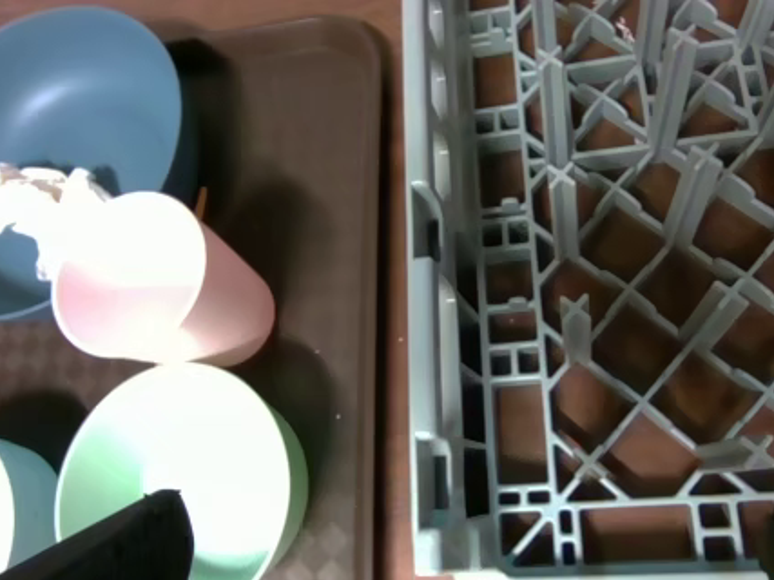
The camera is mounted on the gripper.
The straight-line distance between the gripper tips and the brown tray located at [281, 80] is 35.7 centimeters.
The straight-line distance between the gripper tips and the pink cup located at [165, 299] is 25.2 centimeters.
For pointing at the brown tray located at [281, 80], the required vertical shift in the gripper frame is up.
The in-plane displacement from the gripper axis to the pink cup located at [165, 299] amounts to 15.2 centimeters left and 3.9 centimeters down.
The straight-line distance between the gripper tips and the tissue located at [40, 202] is 38.3 centimeters.
